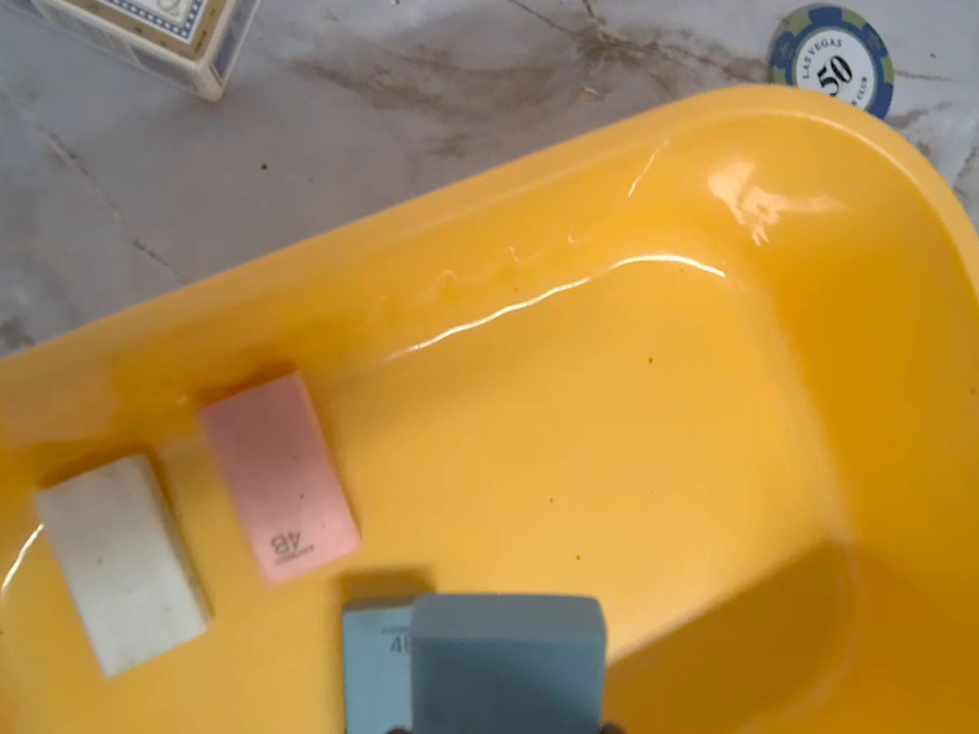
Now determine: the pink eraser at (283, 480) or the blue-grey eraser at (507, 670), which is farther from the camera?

The pink eraser.

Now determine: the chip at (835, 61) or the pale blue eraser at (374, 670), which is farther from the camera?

The chip.

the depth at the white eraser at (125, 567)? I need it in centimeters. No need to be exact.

15 centimeters.

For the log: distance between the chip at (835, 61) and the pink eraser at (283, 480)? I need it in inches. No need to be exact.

7 inches.

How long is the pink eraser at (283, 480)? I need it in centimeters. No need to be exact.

4 centimeters.

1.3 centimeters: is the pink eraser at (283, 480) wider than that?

Yes.

